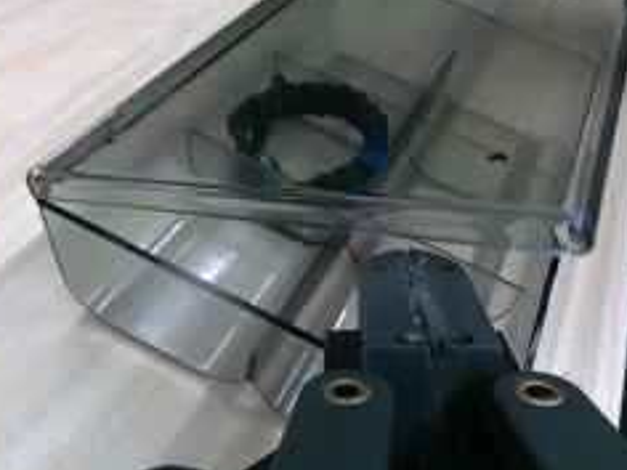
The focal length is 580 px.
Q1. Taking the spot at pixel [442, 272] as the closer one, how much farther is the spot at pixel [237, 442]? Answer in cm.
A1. ~5.1 centimetres

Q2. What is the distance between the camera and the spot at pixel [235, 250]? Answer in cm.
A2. ~19.7 centimetres

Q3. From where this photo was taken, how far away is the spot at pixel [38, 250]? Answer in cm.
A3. ~18.7 centimetres

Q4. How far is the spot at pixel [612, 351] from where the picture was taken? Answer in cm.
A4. ~19.5 centimetres

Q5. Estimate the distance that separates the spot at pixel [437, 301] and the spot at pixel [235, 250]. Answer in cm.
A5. ~11.6 centimetres

